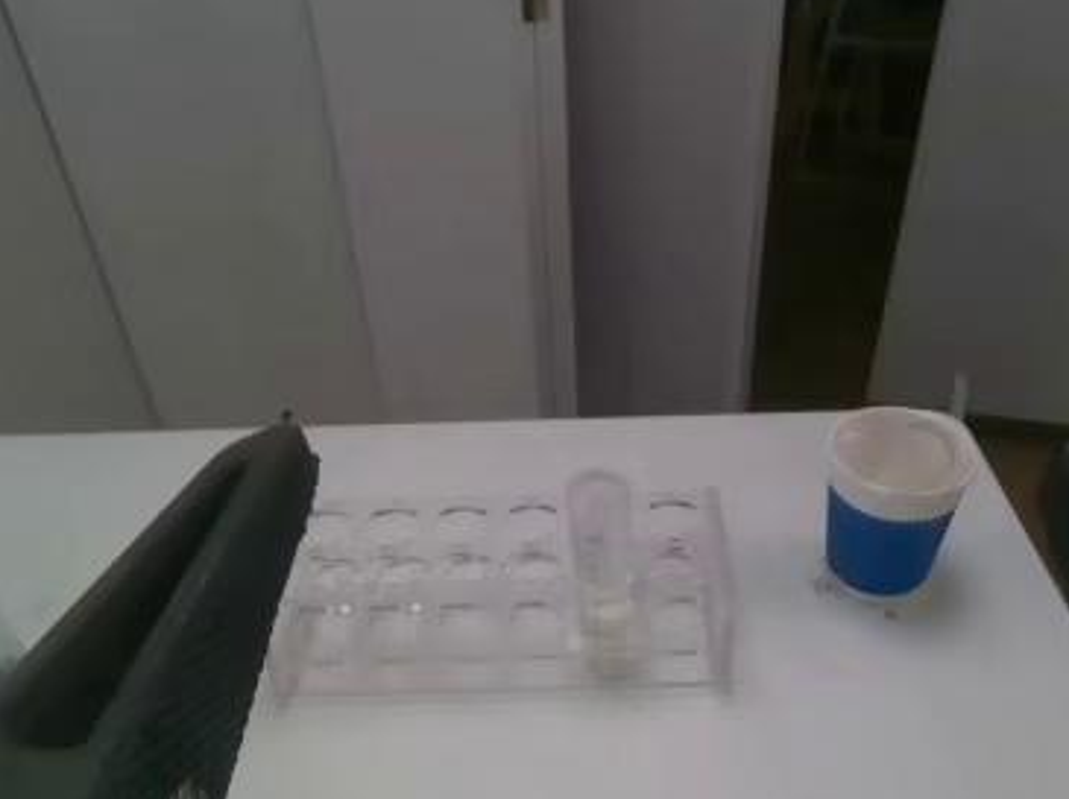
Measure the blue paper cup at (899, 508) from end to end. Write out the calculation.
Actual size ≈ 10.4 cm
Opposite edges: (896, 596), (903, 409)
Size in the image = √((903 - 896)² + (596 - 409)²) = 187 px
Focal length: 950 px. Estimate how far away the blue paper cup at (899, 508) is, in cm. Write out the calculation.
Distance from the camera = focal length × actual size / size in the image = 950 × 10.4 / 187 = 52.8 cm
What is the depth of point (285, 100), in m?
1.264
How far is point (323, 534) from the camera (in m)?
0.499
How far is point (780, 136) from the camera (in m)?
2.812
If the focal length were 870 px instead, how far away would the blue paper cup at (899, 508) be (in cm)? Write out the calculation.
Distance from the camera = focal length × actual size / size in the image = 870 × 10.4 / 187 = 48.4 cm
